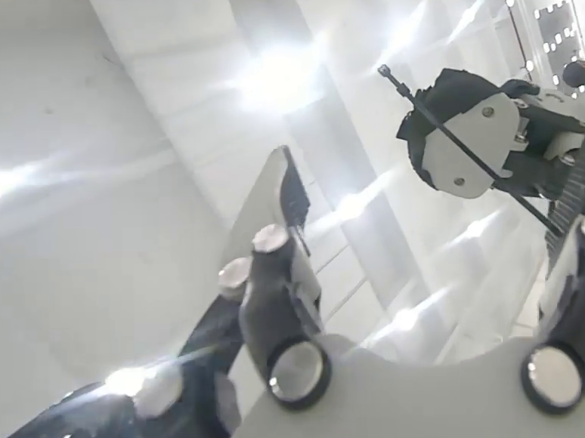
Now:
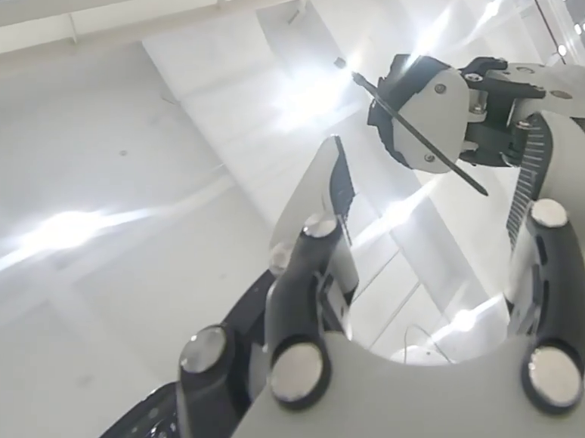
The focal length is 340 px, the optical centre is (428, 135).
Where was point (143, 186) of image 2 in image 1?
[66, 151]
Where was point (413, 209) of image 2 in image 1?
[367, 203]
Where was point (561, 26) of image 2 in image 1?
[532, 43]
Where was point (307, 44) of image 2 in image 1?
[276, 23]
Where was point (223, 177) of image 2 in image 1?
[164, 150]
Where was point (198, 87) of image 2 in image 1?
[146, 51]
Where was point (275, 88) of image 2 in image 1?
[235, 64]
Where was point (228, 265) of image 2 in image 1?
[158, 247]
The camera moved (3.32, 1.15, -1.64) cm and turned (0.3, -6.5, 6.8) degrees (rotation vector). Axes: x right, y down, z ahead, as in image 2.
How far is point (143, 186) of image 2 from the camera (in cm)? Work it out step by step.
In image 1: (66, 151)
Lens distortion: small
With the camera's turn undone = (66, 151) rotated by (-0.3, 6.5, -6.8) degrees = (143, 187)
Disparity in y = 187 - 186 = 1 px, too small to triangulate
Depth by eye ≈ 383.0 cm
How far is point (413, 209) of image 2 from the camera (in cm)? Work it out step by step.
In image 1: (367, 203)
Lens distortion: small
With the camera's turn undone = (367, 203) rotated by (-0.3, 6.5, -6.8) degrees = (414, 208)
Disparity in x = 414 - 413 = 1 px, too small to triangulate
Depth by eye ≈ 480.2 cm
